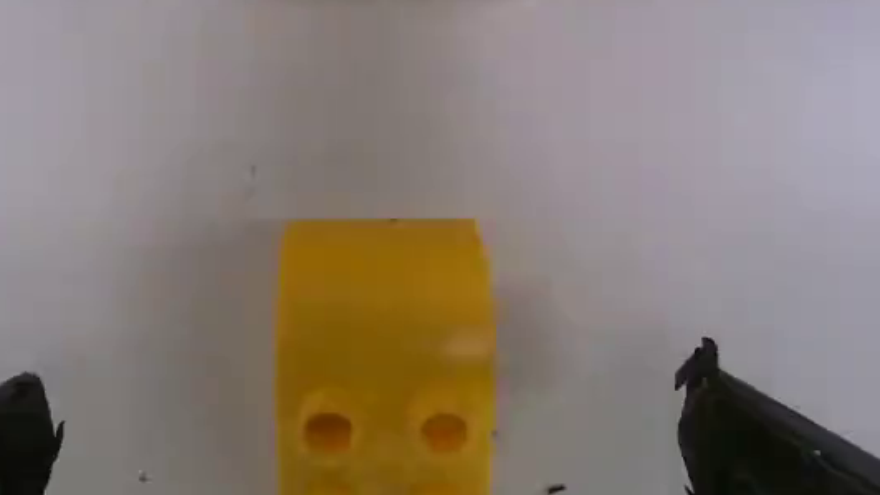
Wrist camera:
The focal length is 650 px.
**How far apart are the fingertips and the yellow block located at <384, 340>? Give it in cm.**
1.8 cm.

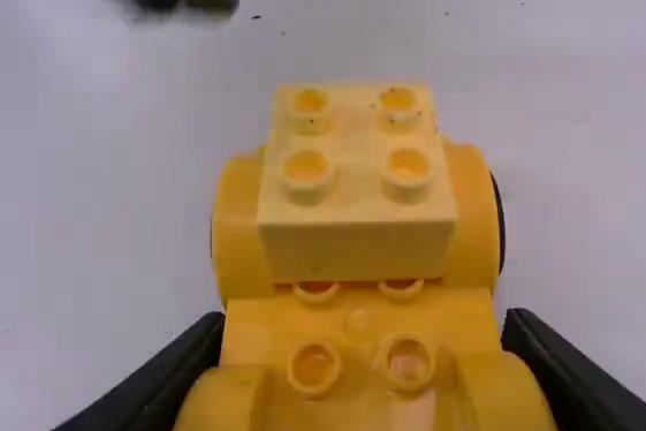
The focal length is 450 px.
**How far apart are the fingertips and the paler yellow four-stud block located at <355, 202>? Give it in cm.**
3.5 cm.

